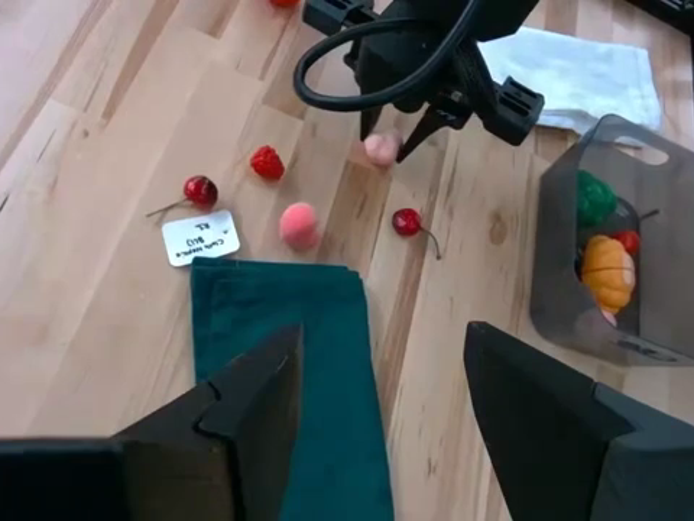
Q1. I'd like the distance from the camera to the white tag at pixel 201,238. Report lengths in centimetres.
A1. approximately 34.1 cm

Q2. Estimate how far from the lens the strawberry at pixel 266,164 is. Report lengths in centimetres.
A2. approximately 36.1 cm

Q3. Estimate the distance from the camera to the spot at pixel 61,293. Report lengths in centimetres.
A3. approximately 30.3 cm

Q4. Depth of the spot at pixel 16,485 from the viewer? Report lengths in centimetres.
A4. approximately 3.5 cm

